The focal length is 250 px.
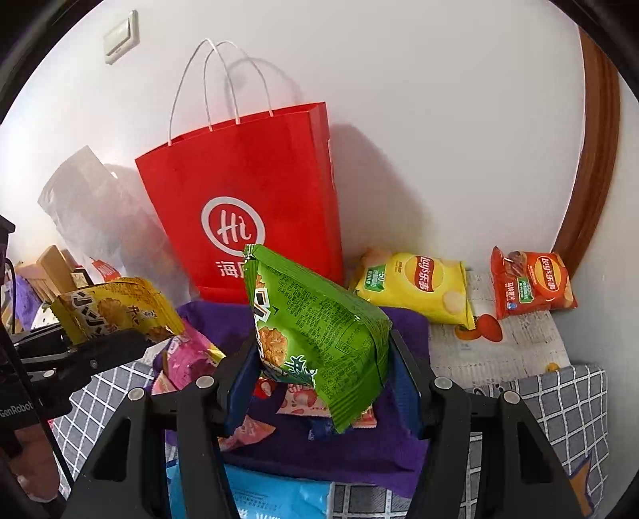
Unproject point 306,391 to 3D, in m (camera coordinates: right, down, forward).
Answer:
(-0.020, 0.127, 0.240)

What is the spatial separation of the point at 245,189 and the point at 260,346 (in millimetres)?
187

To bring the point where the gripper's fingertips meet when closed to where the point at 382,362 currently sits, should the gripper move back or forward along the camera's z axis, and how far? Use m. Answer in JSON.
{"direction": "back", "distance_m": 0.035}

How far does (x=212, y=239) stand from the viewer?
0.287m

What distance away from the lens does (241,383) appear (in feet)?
0.256

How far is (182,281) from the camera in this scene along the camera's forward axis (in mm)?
363

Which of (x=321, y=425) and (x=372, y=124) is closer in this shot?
(x=321, y=425)

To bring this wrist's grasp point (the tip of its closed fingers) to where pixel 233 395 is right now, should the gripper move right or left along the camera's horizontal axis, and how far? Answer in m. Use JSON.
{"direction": "left", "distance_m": 0.031}

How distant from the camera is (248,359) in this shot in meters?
0.090

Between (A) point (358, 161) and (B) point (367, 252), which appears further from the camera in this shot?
(B) point (367, 252)

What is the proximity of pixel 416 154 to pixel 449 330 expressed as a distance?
252 millimetres

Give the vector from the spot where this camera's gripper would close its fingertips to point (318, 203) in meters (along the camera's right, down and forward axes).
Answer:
(-0.007, -0.102, 0.100)

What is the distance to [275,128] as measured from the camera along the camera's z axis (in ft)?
0.600

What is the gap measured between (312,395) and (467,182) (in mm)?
357

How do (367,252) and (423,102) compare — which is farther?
(367,252)

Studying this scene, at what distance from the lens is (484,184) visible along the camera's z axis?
0.997 feet

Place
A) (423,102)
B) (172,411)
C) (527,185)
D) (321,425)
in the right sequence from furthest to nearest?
(527,185)
(423,102)
(321,425)
(172,411)

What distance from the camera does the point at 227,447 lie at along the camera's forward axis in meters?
0.190

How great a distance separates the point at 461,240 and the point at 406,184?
0.144 metres

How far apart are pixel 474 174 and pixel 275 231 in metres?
0.298

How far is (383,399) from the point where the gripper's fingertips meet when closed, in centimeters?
16.7

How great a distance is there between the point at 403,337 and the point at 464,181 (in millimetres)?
244

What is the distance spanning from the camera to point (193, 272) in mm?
335

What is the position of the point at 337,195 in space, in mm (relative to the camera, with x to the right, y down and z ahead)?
(19, -112, 350)

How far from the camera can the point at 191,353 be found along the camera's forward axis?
0.239m

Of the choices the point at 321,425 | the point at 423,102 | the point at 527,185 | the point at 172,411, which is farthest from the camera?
the point at 527,185

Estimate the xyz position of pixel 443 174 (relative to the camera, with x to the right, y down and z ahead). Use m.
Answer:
(0.174, -0.142, 0.307)
